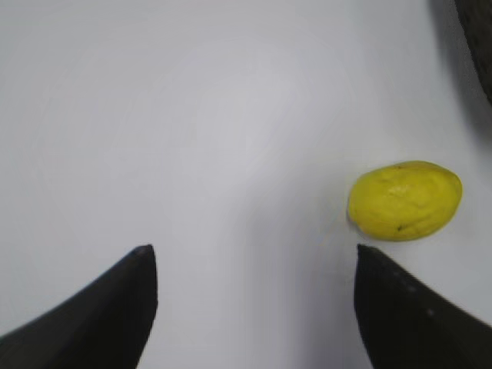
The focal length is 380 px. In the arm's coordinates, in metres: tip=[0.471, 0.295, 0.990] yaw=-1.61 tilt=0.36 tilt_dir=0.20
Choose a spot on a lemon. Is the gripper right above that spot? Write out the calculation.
Lemon: at (405, 201)
Going straight down, the gripper lands at: (273, 206)
Error right in the image ≈ 0.098 m
Error up in the image ≈ 0.012 m
Image right, in the arm's axes = (cos(yaw), sin(yaw)) = (cos(-1.61), sin(-1.61)) = (-0.039, -0.999)
Image up, in the arm's axes = (-sin(yaw), cos(yaw)) = (0.999, -0.039)
Move = error right * image right + error up * image up = 0.098 * (-0.039, -0.999) + 0.012 * (0.999, -0.039) = (0.008, -0.098) m
Target = tip + move = (0.471, 0.295) + (0.008, -0.098) = (0.479, 0.197) m
Length of the move = sqrt(0.008^2 + (-0.098)^2) = 0.098 m
Lined up (within 0.02 m)? 0.098 >= 0.02, so no
